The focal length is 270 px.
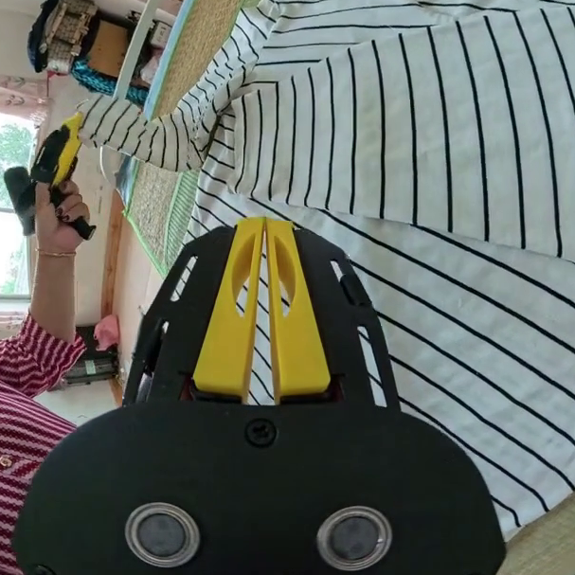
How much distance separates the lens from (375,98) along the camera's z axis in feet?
0.525

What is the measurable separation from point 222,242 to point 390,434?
82 millimetres

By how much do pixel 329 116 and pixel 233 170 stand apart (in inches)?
4.97

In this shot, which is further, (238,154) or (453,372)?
(238,154)

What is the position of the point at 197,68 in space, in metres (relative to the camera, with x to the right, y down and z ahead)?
(-0.150, -0.372, 0.334)

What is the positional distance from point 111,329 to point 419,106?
335.1cm

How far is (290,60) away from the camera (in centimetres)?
19.9

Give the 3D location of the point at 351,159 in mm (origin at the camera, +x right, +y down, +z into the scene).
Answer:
(51, -93, 180)

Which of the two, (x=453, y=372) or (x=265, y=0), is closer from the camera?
(x=453, y=372)

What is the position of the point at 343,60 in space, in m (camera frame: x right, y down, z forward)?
(0.054, -0.184, 0.166)

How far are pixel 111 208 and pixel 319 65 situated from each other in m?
2.700

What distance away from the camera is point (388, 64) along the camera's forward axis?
14.6 centimetres

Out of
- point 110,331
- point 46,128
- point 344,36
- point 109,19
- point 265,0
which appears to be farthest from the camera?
point 110,331

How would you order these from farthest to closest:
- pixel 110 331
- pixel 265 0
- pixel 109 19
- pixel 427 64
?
pixel 110 331 > pixel 109 19 > pixel 265 0 > pixel 427 64

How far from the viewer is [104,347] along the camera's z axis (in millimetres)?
2654

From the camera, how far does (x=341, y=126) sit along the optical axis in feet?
0.594

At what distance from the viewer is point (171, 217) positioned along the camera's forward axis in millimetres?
381

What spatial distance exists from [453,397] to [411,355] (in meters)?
0.041

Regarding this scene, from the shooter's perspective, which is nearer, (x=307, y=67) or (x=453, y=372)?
(x=453, y=372)

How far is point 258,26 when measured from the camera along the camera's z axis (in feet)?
0.703

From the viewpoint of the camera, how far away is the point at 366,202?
179mm

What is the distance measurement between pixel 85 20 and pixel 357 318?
195.5 centimetres

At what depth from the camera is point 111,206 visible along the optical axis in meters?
2.140
